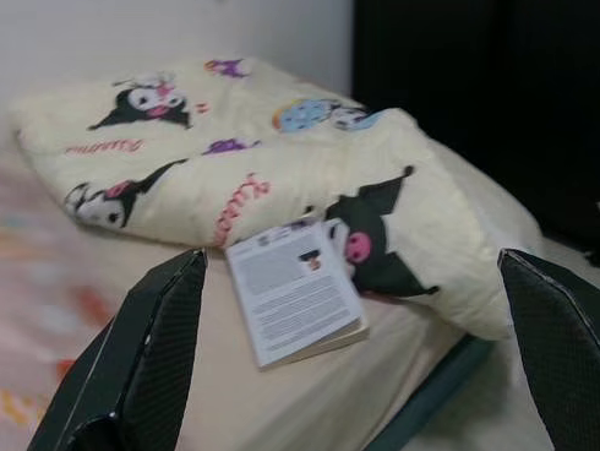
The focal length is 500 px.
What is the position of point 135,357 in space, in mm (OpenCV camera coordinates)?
(-25, 20, 77)

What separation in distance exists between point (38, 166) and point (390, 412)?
0.804m

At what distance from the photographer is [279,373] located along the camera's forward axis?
2.098 feet

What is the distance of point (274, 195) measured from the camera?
77.5 centimetres

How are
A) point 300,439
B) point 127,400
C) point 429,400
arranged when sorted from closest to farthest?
point 127,400
point 300,439
point 429,400

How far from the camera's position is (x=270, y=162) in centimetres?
81.1

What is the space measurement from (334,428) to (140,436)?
0.668 m

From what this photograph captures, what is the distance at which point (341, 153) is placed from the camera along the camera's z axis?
2.698 ft

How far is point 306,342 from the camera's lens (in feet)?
2.139

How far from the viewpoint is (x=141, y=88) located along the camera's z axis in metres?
1.163

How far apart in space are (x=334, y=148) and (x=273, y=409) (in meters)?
0.430

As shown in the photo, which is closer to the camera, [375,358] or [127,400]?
[127,400]

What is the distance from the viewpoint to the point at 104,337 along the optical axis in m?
0.083

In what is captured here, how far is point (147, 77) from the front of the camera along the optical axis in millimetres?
1198

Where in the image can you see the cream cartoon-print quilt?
[251, 146]

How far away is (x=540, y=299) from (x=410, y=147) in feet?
2.394

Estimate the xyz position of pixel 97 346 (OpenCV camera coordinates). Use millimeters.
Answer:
(-33, 19, 82)

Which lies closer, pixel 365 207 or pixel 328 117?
pixel 365 207
